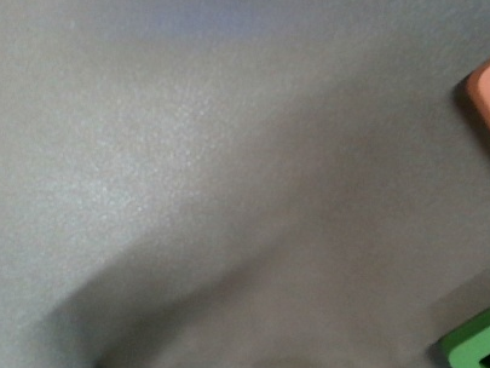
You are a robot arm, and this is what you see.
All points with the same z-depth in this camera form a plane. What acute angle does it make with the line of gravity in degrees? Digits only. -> 77
